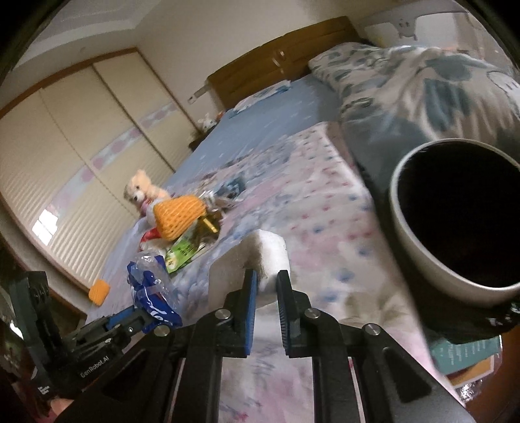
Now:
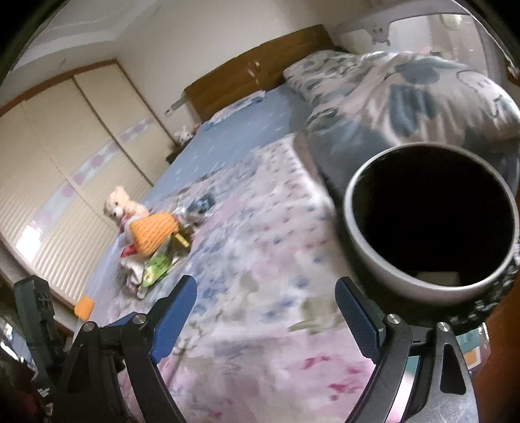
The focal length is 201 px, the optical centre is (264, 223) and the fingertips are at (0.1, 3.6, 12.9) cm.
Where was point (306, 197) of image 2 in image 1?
[347, 185]
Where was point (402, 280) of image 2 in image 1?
[452, 278]
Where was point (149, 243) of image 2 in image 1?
[174, 227]
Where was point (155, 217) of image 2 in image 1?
[181, 200]
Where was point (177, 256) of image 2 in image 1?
[204, 243]
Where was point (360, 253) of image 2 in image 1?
[409, 248]
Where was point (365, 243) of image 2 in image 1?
[414, 238]
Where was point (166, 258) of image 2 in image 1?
[191, 244]
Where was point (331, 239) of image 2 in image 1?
[376, 231]
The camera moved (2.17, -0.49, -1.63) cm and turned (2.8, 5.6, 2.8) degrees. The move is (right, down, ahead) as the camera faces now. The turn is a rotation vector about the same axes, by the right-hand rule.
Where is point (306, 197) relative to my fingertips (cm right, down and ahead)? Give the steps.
In image 1: (347, 185)
Lens distortion: too large to triangulate
Estimated depth ≈ 25.6 cm
Right of the camera = (x − centre x) × depth / focal length = (306 − 264) × 25.6 / 201 = 5.3 cm
Down from the camera = (y − centre y) × depth / focal length = (197 − 223) × 25.6 / 201 = -3.3 cm
Offset = (right, down, depth) − fingertips = (5.3, -3.3, 25.6) − (0.1, 3.6, 12.9) = (5.2, -6.9, 12.7) cm
Between the fingers? no
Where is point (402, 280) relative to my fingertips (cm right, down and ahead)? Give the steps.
In image 1: (452, 278)
Lens distortion: too large to triangulate
Estimated depth ≈ 11.6 cm
Right of the camera ≈ 10.0 cm
Down from the camera ≈ 4.1 cm
Offset = (right, down, depth) − fingertips = (10.0, 4.1, 11.6) − (0.1, 3.6, 12.9) = (9.9, 0.5, -1.3) cm
Between the fingers? no
